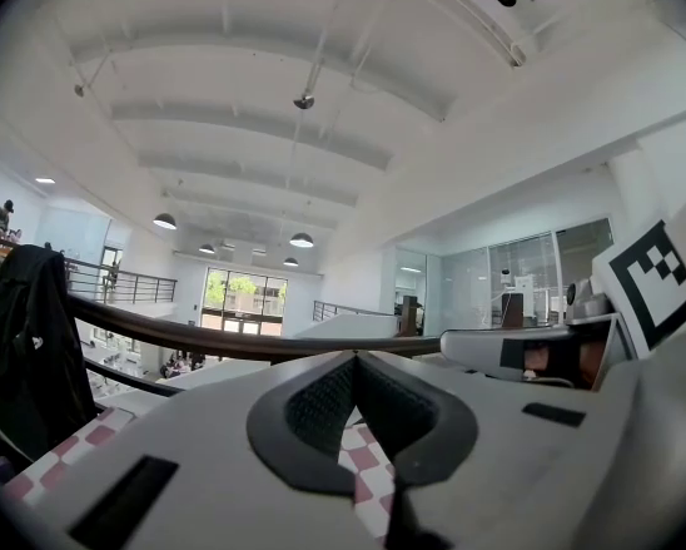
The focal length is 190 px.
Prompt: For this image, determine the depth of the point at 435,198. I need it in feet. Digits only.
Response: 6.8

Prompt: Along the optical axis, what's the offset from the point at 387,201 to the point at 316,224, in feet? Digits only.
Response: 7.2

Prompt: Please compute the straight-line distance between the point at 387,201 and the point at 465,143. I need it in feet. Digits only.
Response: 5.5

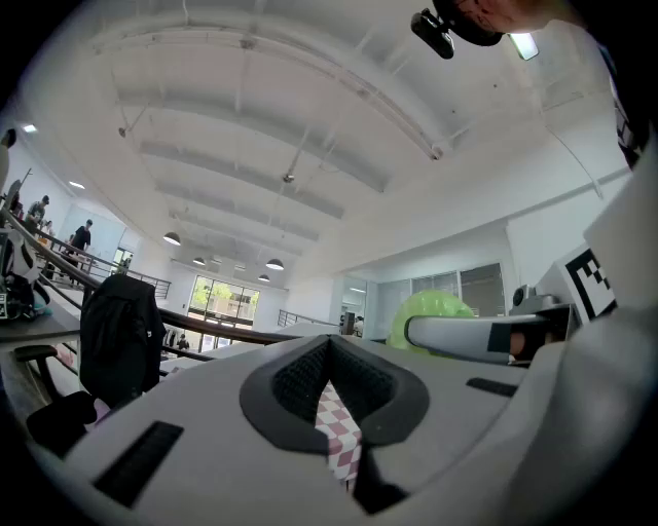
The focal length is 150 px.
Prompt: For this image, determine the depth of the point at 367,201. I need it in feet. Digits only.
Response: 10.6

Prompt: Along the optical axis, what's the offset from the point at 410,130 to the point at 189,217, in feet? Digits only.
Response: 8.6

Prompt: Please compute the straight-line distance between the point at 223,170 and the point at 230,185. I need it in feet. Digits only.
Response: 1.6

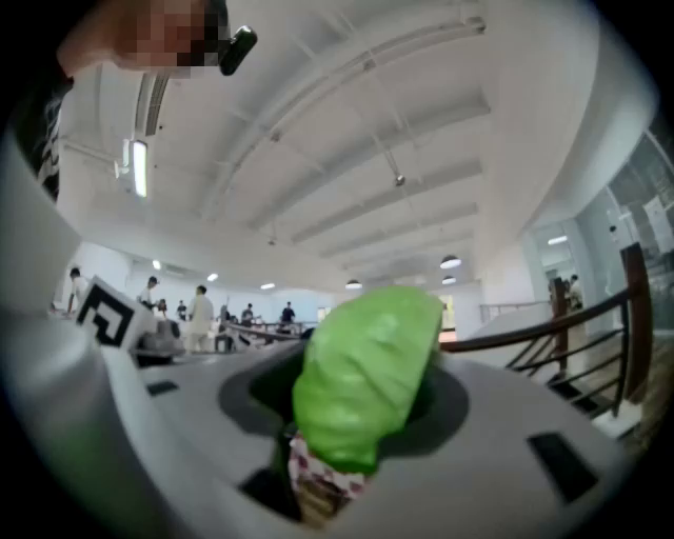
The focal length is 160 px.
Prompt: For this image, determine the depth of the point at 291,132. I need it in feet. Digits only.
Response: 5.8

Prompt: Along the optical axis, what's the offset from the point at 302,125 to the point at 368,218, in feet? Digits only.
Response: 7.5

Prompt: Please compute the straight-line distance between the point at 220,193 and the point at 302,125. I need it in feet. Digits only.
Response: 6.2

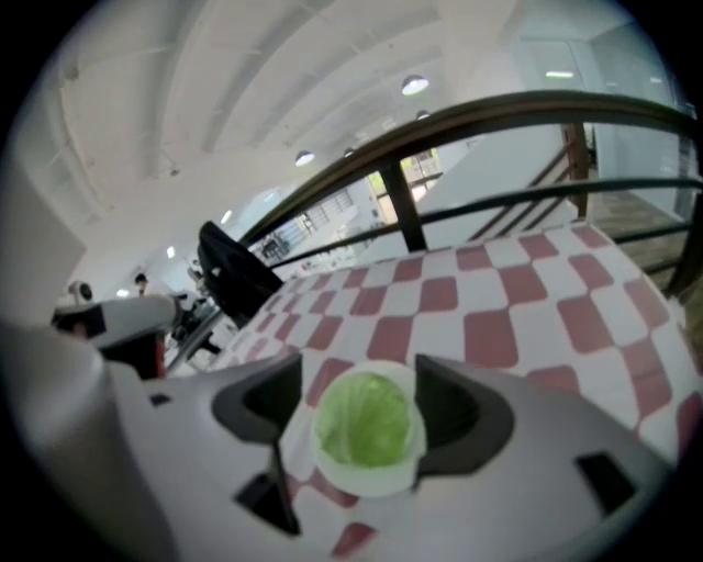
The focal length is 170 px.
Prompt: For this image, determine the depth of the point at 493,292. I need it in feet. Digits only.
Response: 0.7

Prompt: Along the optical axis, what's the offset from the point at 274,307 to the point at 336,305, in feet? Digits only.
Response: -0.5

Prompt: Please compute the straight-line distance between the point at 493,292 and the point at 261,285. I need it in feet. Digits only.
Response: 2.5

